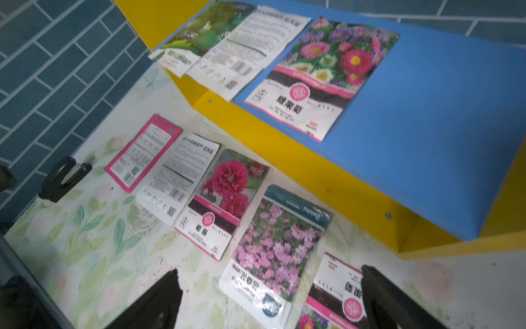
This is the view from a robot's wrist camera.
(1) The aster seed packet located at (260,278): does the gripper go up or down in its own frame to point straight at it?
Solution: down
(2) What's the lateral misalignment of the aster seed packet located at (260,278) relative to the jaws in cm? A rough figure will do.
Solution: 1cm to the left
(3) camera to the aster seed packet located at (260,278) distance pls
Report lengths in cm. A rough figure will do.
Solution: 28cm
